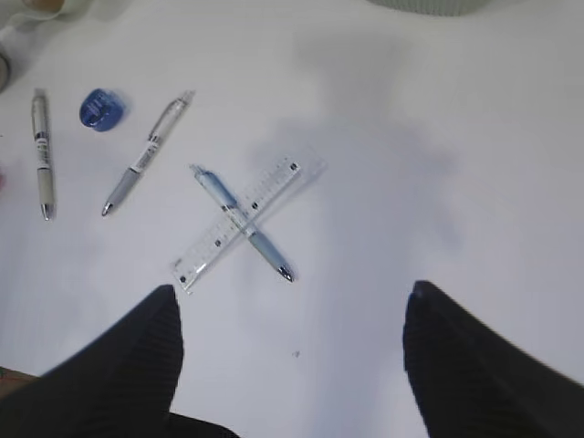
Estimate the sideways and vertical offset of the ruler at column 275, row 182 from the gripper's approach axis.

Left: 0.008 meters, then down: 0.074 meters.

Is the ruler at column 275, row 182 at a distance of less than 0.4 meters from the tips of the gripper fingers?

Yes.

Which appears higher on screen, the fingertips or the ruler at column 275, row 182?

The ruler at column 275, row 182.

